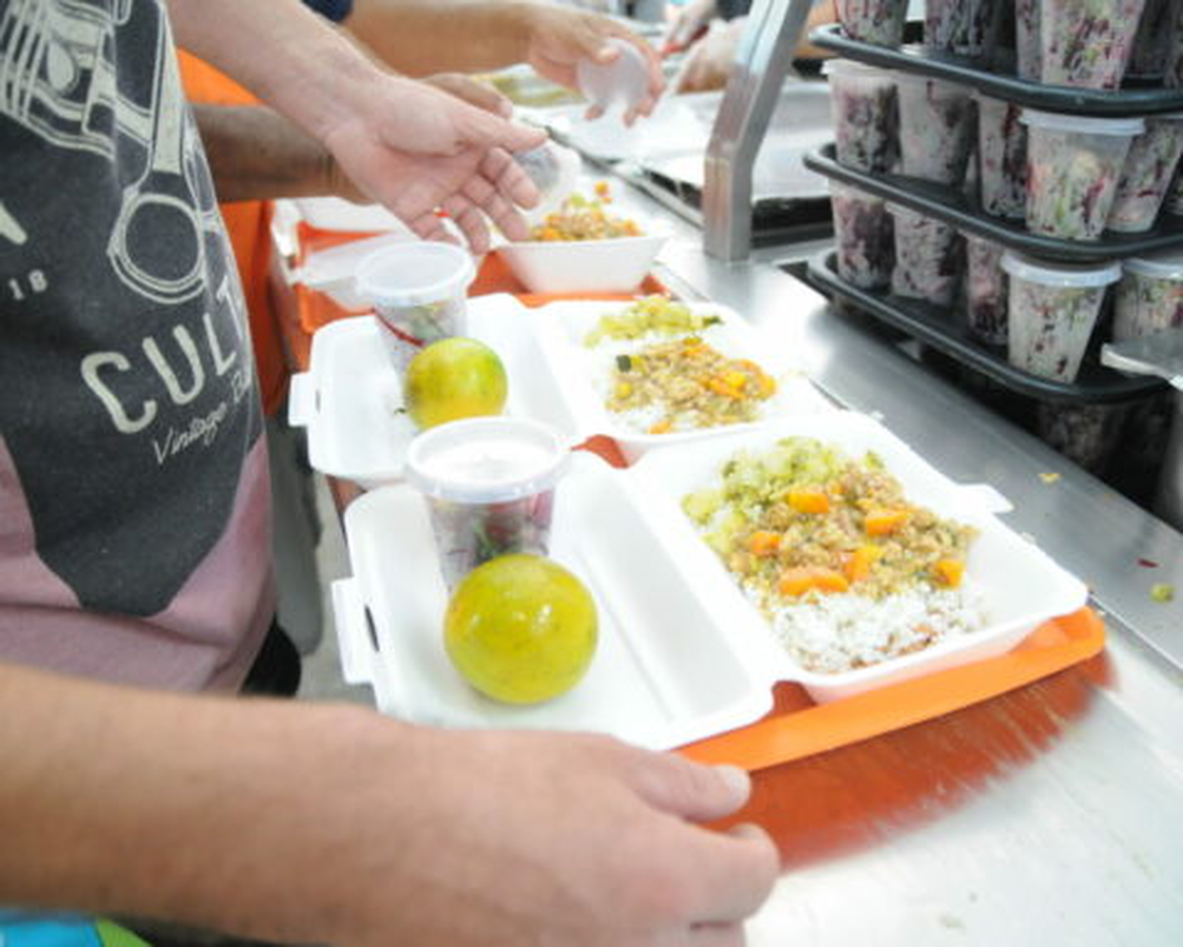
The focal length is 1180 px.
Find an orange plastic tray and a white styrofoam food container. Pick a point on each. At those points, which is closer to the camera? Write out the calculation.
Orange plastic tray: pixel (903, 699), depth ≈ 53.5 cm
White styrofoam food container: pixel (659, 598), depth ≈ 60.7 cm
Compare the depths: 53.5 < 60.7
Closer to the camera: orange plastic tray
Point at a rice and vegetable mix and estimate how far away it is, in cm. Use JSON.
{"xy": [836, 553], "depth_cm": 60.8}
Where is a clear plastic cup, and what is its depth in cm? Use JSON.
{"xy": [486, 489], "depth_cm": 56.3}
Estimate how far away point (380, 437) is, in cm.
78.0
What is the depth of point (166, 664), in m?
0.611
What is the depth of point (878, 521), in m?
0.613
